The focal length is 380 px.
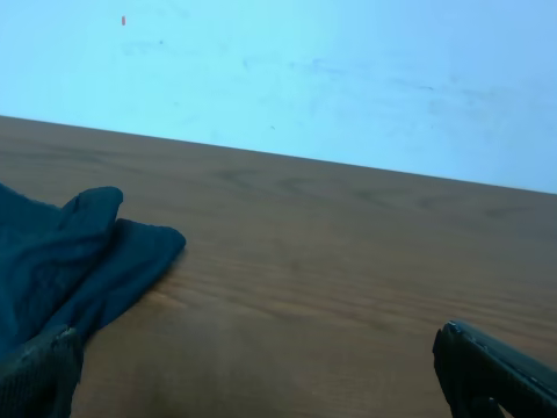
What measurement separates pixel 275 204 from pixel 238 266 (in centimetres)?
13.2

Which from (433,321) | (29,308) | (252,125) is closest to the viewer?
(29,308)

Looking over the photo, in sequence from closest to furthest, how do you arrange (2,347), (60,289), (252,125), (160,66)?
(2,347) → (60,289) → (160,66) → (252,125)

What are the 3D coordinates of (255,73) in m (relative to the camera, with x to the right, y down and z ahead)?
(-0.034, -0.197, 0.548)

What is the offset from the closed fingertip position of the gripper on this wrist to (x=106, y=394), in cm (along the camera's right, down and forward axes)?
(-10.7, 8.7, 14.4)

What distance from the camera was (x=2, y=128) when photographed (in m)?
0.536

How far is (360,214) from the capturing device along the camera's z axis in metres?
0.494

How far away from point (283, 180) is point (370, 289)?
221mm

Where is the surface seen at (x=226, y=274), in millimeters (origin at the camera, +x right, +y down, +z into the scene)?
(-49, 62, 354)

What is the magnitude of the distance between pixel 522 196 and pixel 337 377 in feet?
1.702

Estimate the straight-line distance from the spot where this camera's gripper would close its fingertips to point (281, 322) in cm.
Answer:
23.1

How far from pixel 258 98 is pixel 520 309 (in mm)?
422

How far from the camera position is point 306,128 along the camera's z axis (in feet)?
1.940

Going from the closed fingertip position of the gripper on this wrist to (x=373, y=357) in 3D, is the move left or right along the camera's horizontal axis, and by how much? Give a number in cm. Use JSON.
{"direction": "right", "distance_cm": 8.1}

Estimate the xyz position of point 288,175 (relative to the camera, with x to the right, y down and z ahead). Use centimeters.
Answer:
(1.4, -4.8, 55.3)

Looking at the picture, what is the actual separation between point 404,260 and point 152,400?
0.295 m

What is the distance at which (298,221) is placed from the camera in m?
0.456

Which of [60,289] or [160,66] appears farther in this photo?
[160,66]

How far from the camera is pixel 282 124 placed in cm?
58.8

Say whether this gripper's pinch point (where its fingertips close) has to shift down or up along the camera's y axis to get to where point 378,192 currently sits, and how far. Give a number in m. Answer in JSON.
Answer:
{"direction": "up", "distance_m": 0.058}

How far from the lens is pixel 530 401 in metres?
0.065

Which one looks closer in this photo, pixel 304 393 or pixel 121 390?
pixel 121 390

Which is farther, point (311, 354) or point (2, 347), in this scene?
point (311, 354)

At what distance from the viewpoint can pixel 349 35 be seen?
0.525m

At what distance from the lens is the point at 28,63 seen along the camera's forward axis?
0.531 metres

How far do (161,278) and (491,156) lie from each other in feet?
1.809

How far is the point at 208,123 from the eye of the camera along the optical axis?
1.916 feet
